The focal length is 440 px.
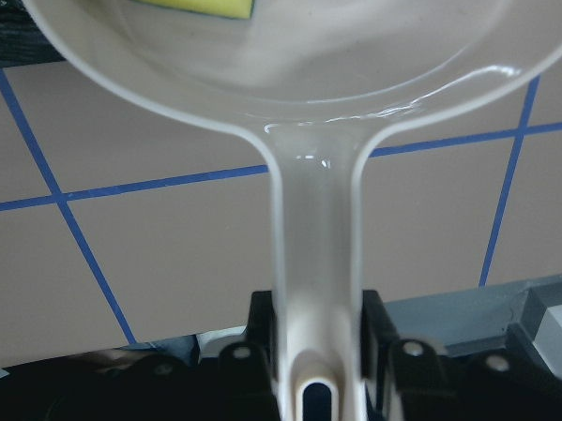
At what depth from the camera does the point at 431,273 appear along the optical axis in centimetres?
56.3

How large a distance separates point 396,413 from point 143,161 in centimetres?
37.3

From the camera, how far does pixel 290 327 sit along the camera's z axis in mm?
142

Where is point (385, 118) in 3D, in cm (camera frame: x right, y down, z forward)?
(4.0, -3.5, 16.6)

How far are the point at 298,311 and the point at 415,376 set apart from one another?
0.175 feet

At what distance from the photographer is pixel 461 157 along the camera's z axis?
0.462 metres

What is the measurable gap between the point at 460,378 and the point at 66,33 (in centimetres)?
15.3

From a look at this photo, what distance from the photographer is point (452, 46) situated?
7.44 inches

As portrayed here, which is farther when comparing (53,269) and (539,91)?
(53,269)

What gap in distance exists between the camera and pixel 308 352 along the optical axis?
143 millimetres

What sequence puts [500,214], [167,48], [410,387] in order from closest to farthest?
[410,387] < [167,48] < [500,214]

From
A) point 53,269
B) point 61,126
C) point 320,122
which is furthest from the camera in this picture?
point 53,269

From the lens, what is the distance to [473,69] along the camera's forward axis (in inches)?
7.13

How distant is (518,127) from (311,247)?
0.397m

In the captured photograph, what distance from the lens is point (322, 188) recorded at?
14.6 cm

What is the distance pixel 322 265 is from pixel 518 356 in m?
0.061

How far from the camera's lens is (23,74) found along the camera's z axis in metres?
0.359

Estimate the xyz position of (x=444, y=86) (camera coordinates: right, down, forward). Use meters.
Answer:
(0.069, -0.052, 0.185)

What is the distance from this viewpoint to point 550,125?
0.452 meters

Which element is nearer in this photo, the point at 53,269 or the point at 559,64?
the point at 559,64

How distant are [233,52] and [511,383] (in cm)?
16.2

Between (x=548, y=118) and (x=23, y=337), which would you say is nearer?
(x=548, y=118)

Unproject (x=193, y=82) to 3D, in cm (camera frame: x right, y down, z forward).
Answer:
(-3.8, -5.6, 19.1)
